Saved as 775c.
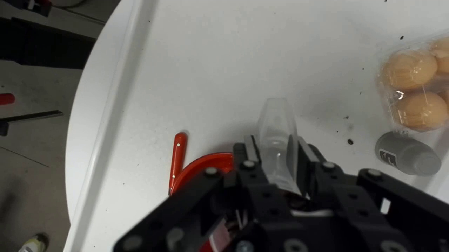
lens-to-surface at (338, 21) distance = 12.8 inches.
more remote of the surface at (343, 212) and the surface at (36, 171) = The surface at (36, 171).
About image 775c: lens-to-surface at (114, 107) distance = 14.6 inches.
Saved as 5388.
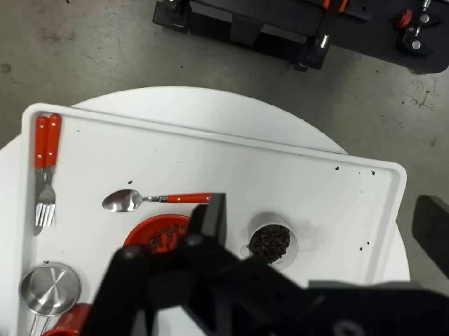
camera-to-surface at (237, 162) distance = 23.6 inches.
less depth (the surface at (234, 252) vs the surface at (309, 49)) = The surface at (309, 49).
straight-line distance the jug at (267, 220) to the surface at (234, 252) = 3.5 inches.
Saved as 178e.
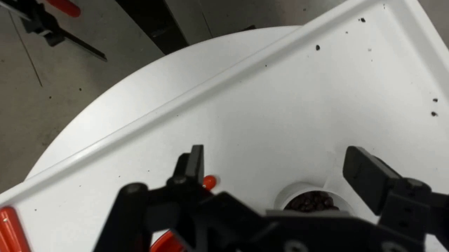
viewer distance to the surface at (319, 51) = 13.5 inches.
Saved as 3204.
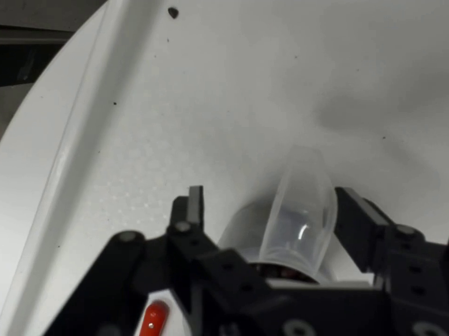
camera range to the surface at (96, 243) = 10.6 inches.
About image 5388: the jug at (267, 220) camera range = 24.0 inches.
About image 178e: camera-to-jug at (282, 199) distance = 12.5 inches.
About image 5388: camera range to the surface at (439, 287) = 57.0 inches.
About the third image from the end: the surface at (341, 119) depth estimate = 53.0 inches.
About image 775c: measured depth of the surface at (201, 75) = 14.2 inches.
